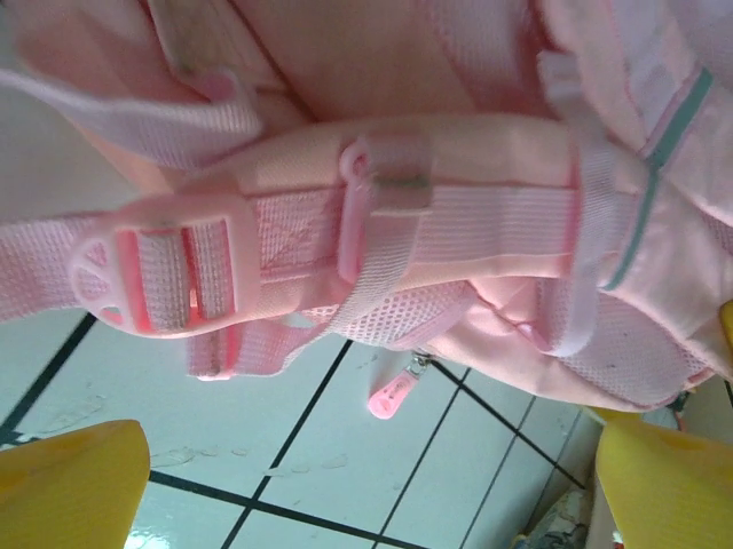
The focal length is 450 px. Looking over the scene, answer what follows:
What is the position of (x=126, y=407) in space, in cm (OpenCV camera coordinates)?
(-8.0, 4.4, 15.2)

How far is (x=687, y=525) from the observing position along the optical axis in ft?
0.224

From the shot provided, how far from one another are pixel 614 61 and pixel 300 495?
24.3 centimetres

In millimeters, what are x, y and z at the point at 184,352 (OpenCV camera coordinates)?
(-64, 27, 161)

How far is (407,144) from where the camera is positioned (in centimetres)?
12.5

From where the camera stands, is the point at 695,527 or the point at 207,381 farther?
the point at 207,381

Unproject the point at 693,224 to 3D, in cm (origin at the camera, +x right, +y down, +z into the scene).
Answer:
(16.7, -2.7, 22.8)

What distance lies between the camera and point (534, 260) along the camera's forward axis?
17.2cm

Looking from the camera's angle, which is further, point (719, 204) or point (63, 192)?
point (719, 204)

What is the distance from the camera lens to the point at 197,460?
173 millimetres

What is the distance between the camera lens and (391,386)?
0.234m

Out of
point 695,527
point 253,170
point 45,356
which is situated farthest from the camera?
point 45,356

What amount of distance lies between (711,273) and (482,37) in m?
0.200

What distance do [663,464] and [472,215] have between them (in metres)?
0.091

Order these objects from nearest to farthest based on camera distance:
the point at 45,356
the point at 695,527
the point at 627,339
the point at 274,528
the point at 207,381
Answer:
the point at 695,527 < the point at 45,356 < the point at 207,381 < the point at 274,528 < the point at 627,339

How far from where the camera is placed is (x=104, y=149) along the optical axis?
130 mm

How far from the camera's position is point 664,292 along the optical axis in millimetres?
236

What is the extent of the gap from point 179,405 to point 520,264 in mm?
136

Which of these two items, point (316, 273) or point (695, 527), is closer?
point (695, 527)

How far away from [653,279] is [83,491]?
0.810 feet

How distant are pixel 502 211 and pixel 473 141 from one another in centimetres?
2.7

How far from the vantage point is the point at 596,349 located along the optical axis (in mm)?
232

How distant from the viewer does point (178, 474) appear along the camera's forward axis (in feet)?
0.554
